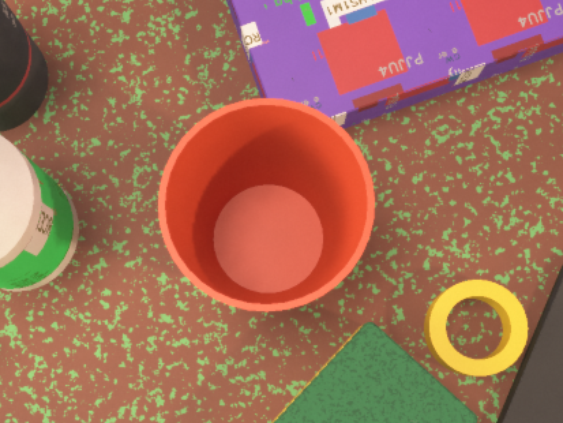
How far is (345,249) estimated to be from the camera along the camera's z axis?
1.500 ft

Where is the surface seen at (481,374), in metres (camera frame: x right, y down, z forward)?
(0.099, 0.081, 0.513)

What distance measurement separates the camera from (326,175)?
0.485 m

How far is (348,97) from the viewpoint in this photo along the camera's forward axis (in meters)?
0.518

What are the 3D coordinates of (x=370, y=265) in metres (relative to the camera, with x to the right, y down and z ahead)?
(0.047, 0.029, 0.540)

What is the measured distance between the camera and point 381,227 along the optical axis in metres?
0.544

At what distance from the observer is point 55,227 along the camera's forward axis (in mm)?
486

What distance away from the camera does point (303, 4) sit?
0.526m

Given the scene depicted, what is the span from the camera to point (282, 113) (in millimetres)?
444

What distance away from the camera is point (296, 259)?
0.537m

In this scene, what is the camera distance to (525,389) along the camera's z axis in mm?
522
